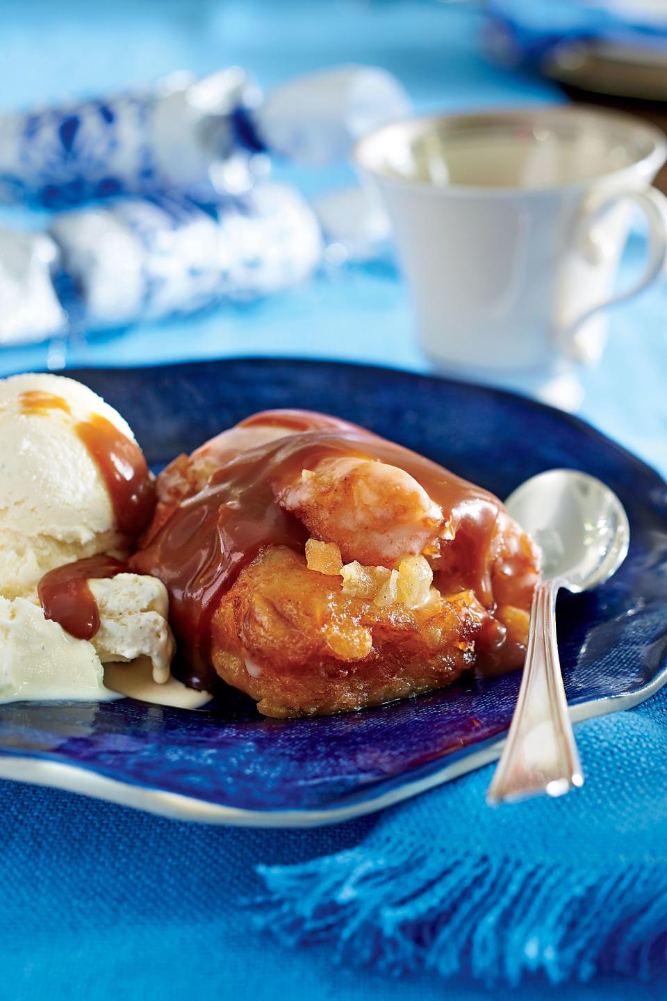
- the depth at the surface at <413, 410>?
A: 557 millimetres
B: 268 millimetres
C: 2406 millimetres
D: 1158 millimetres
- A: 557 millimetres
- the depth at the spoon handle @ <538, 717>?
A: 544 millimetres
B: 193 millimetres
C: 272 millimetres
D: 385 millimetres
- D: 385 millimetres
- the depth at the silver spoon @ <572, 566>?
A: 475 millimetres
B: 1019 millimetres
- A: 475 millimetres
- the depth at the surface at <307, 568>?
A: 244 millimetres
B: 433 millimetres
- B: 433 millimetres
